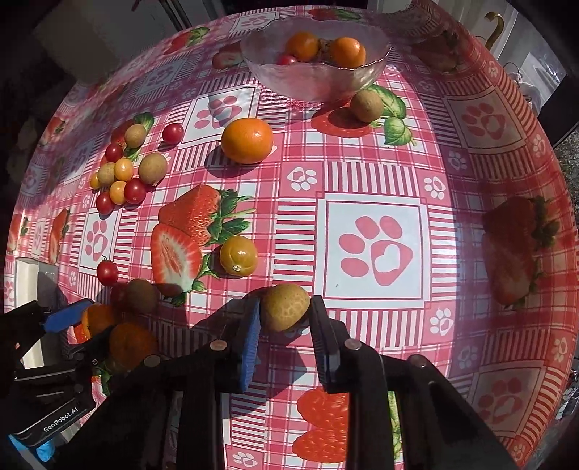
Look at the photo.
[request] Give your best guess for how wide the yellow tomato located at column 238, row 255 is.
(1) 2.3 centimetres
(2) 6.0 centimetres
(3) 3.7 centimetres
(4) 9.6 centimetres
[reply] (1) 2.3 centimetres
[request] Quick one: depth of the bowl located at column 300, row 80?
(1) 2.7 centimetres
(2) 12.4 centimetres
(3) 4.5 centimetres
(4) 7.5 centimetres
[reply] (2) 12.4 centimetres
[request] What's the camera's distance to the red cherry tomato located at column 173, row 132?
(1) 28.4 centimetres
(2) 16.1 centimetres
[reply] (2) 16.1 centimetres
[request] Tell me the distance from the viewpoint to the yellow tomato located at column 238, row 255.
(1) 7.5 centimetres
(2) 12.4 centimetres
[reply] (2) 12.4 centimetres
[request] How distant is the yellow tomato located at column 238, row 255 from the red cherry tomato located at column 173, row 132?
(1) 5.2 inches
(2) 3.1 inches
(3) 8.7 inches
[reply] (1) 5.2 inches
